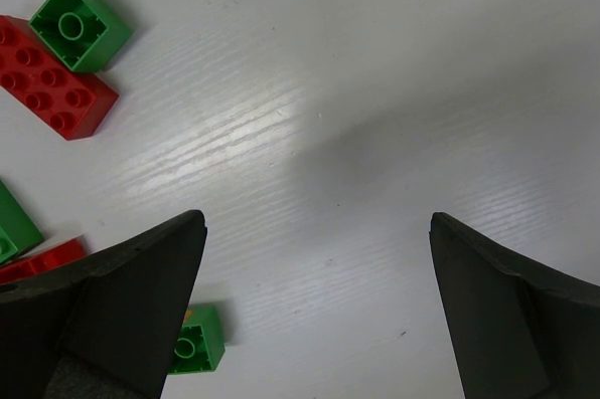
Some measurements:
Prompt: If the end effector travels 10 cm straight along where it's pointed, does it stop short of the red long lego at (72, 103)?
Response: no

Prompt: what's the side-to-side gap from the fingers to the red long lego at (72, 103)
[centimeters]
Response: 13.0 cm to the left

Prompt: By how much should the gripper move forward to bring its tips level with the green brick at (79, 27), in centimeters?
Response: approx. 10.4 cm

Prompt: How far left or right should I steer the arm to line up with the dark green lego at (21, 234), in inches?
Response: 7.1 in to the left

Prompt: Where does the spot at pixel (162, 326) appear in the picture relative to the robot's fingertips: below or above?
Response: below

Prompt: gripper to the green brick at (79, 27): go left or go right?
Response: left

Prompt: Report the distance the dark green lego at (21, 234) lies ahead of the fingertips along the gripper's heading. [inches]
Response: approx. 1.5 in

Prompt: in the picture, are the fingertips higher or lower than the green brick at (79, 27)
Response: lower

